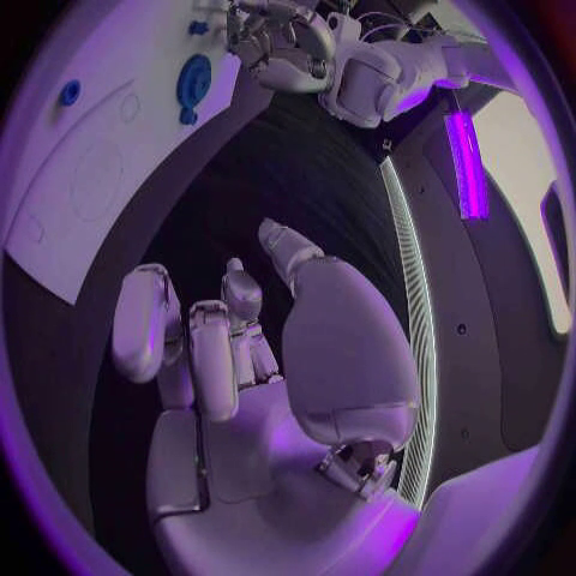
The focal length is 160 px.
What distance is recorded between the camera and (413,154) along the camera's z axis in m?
1.57

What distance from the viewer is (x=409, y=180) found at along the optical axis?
1.63m

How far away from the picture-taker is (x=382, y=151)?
6.760 feet
